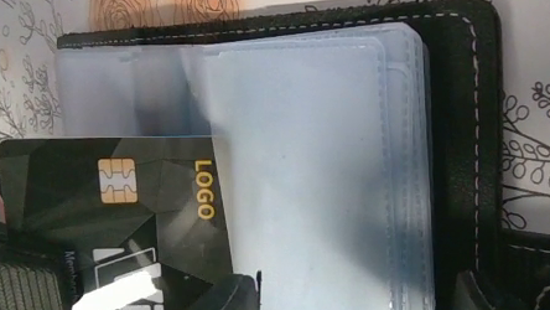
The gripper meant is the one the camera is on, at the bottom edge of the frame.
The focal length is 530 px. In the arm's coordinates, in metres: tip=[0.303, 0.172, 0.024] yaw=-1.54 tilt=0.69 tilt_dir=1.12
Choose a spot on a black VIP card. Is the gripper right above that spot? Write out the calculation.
Black VIP card: at (119, 197)
Spot straight below the gripper: (385, 287)
Offset right in the picture ≈ -0.067 m
Offset up in the picture ≈ 0.009 m
Picture right, in the arm's axes = (cos(yaw), sin(yaw)) = (cos(-1.54), sin(-1.54)) = (0.031, -1.000)
Picture up, in the arm's axes = (-sin(yaw), cos(yaw)) = (1.000, 0.031)
Move = offset right · picture right + offset up · picture up = -0.067 · (0.031, -1.000) + 0.009 · (1.000, 0.031) = (0.007, 0.067) m
Target = tip + move = (0.303, 0.172) + (0.007, 0.067) = (0.310, 0.239) m
Length of the move = √(0.007² + 0.067²) = 0.067 m
Lined up (within 0.02 m)? 0.067 ≥ 0.02, so no
